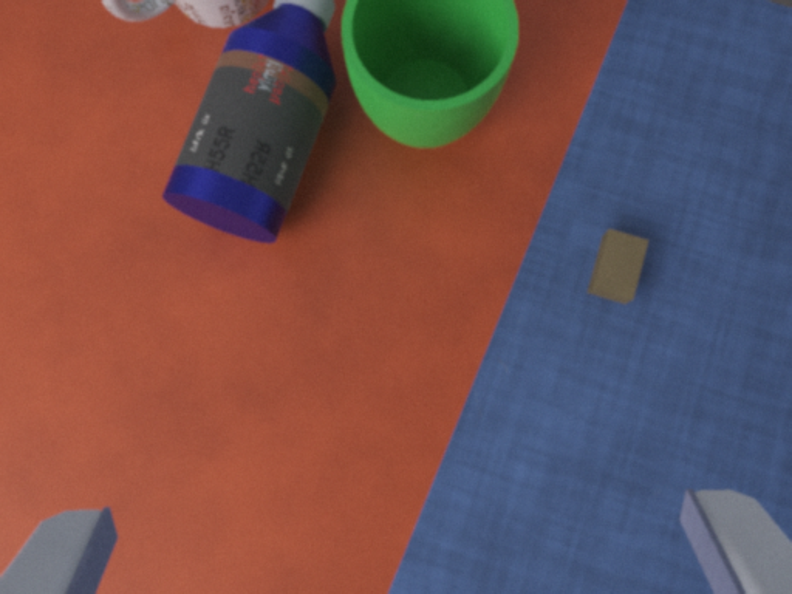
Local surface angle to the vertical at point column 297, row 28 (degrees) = 51
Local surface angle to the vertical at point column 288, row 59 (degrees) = 68
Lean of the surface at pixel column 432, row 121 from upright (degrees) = 1
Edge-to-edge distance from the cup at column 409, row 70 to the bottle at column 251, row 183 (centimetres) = 1.0
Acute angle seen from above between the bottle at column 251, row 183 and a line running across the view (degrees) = 71
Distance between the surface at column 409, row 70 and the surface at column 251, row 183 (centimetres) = 12.4
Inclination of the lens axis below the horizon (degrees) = 79
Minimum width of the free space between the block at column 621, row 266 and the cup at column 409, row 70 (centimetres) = 8.8
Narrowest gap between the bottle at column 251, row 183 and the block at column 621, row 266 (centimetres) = 16.1
